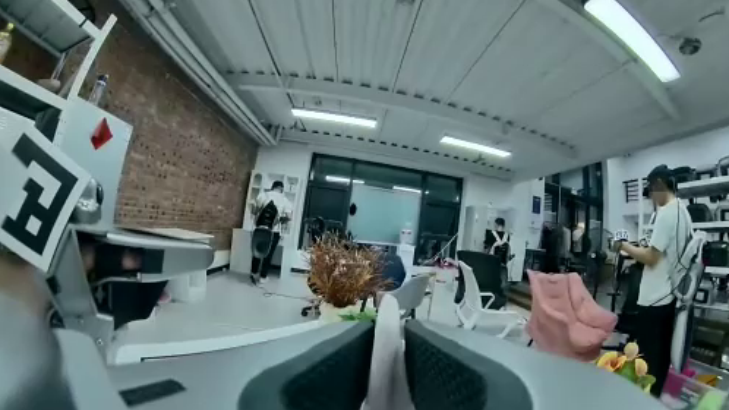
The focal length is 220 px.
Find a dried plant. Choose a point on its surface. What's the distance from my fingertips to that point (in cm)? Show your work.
Where the fingertips would meet: at (379, 318), depth ≈ 10.7 cm
Dried plant: at (352, 274), depth ≈ 51.2 cm
Forward = object depth - fingertip depth = 51.2 - 10.7 = 40.5 cm
Right of the fingertips ≈ -9.1 cm
Down from the fingertips ≈ 9.2 cm
Distance = sqrt(forward^2 + right^2 + down^2) = sqrt(40.5^2 + (-9.1)^2 + 9.2^2) = 42.5 cm
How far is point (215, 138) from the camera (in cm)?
262.5
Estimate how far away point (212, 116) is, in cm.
243.2
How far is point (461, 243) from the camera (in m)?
4.493
